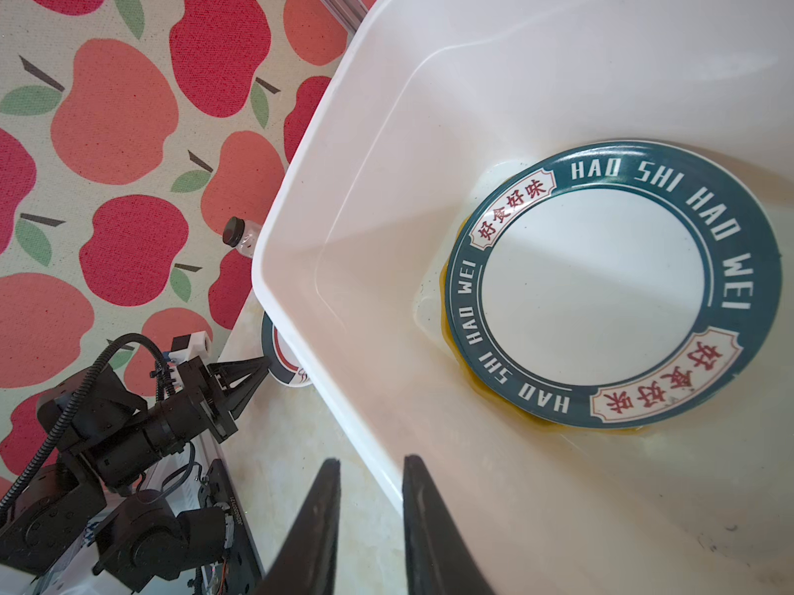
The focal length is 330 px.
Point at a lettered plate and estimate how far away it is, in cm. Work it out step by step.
Position in the image: (611, 288)
Opposite edges: (571, 150), (655, 421)
Apparent size = sqrt((655 - 571)**2 + (421 - 150)**2) = 284 px
Real size ~ 17.0 cm
Distance from the camera = focal length * real size / apparent size = 330 * 17.0 / 284 = 19.8 cm
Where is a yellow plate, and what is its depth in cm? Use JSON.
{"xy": [473, 379], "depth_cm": 26.0}
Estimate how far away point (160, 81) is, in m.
0.500
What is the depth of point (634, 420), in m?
0.186
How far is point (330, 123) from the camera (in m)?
0.249
